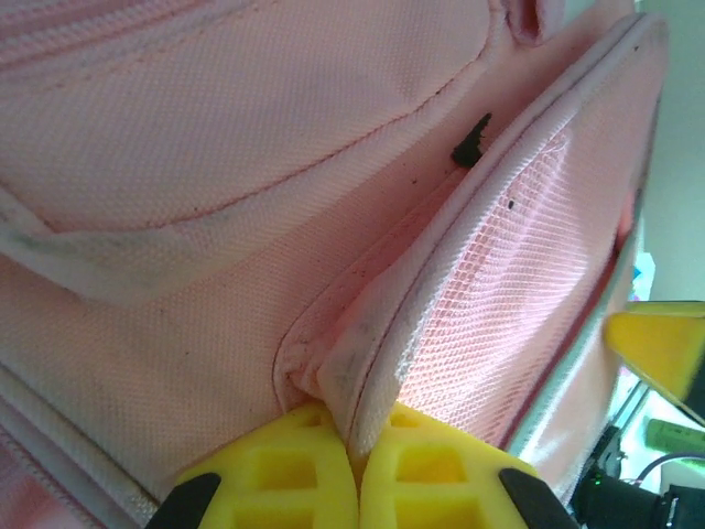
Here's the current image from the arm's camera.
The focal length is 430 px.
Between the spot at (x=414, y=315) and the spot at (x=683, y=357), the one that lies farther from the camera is the spot at (x=683, y=357).
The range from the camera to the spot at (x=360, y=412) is 7 centimetres.
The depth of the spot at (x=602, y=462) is 44 centimetres.
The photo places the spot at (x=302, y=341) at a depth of 8 centimetres.
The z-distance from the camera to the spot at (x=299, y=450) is 7 centimetres.
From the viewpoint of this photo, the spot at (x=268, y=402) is 8 centimetres away.
